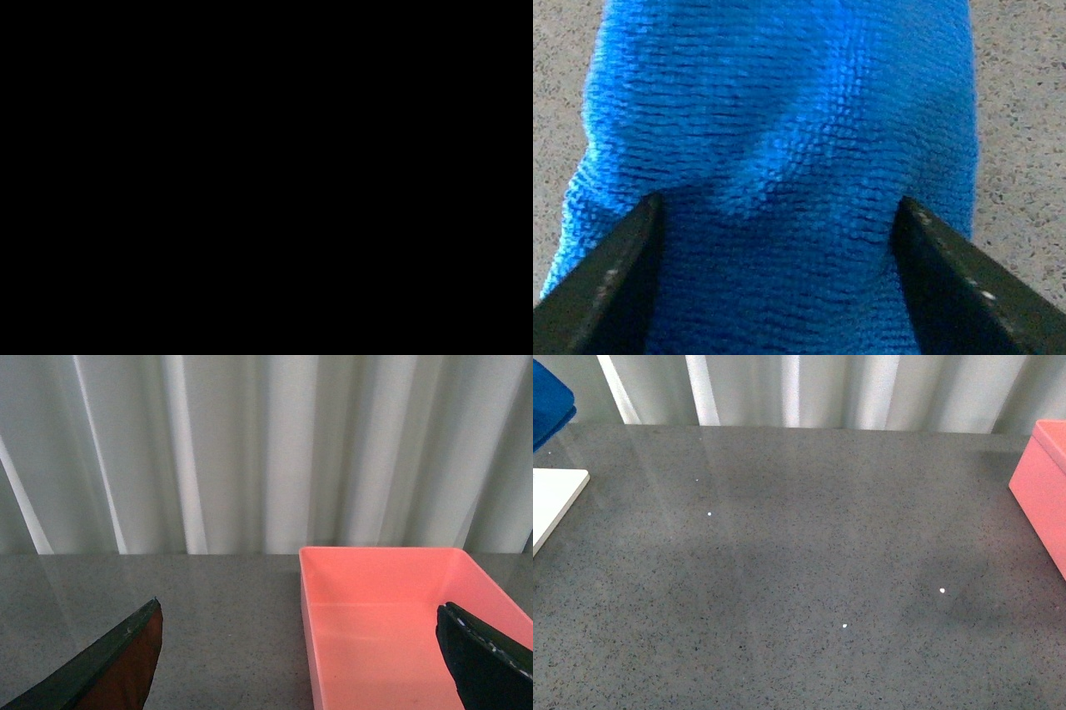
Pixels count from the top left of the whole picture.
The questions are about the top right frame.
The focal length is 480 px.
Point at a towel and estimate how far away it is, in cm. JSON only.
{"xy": [783, 60], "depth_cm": 10.1}
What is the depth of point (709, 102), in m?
0.095
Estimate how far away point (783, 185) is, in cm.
9.3
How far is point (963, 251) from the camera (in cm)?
8.0
